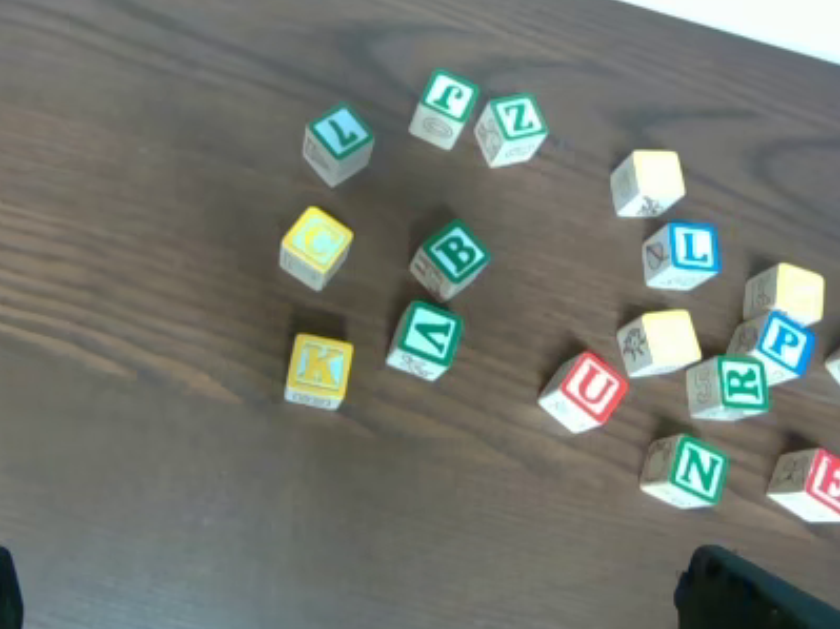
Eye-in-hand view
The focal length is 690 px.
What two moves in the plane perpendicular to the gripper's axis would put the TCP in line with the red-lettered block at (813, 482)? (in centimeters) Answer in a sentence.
You'd move 25.5 cm right and 15.7 cm down.

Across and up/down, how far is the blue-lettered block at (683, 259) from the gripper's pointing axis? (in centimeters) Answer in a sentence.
You'd move 19.7 cm right and 5.8 cm down.

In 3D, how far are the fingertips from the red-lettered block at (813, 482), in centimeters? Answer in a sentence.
That's about 37.7 cm.

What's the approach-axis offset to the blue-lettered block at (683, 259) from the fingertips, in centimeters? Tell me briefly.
Around 30.9 cm forward.

